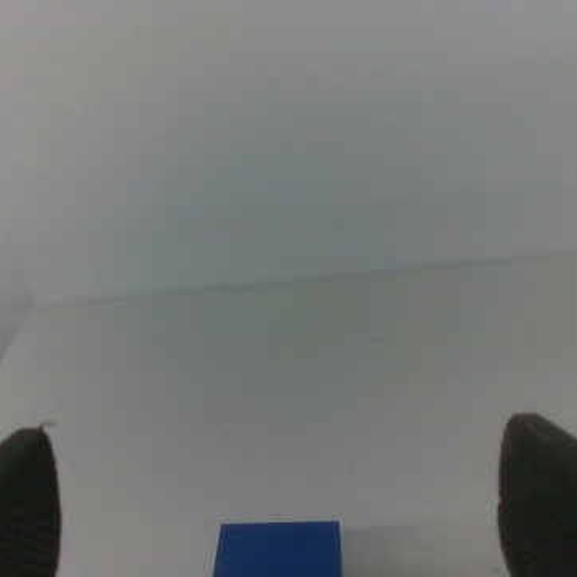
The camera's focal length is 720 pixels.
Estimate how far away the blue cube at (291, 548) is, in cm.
28.9
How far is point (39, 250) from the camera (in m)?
0.630
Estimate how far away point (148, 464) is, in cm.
43.9
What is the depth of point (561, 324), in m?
0.536
